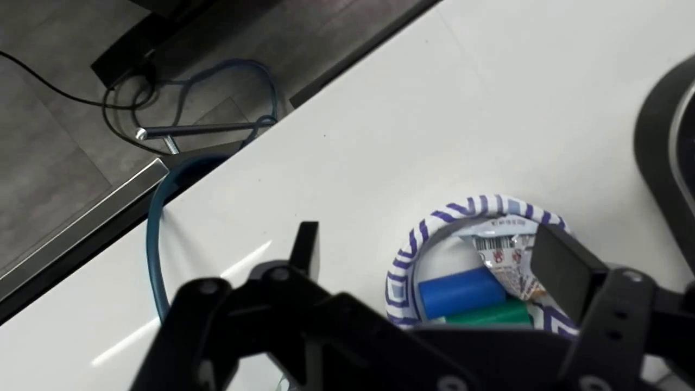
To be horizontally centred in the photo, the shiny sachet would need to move left.
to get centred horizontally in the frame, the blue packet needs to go left.
